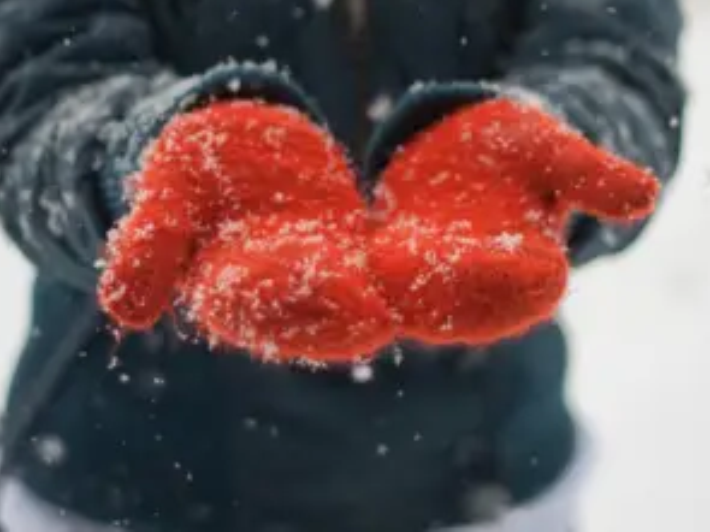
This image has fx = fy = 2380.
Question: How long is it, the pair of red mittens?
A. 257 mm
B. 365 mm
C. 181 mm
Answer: A. 257 mm

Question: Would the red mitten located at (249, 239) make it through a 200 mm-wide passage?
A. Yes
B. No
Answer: A. Yes

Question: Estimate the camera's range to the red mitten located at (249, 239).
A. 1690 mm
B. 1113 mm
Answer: B. 1113 mm

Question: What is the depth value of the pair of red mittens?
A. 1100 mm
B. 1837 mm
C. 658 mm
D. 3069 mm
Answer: A. 1100 mm

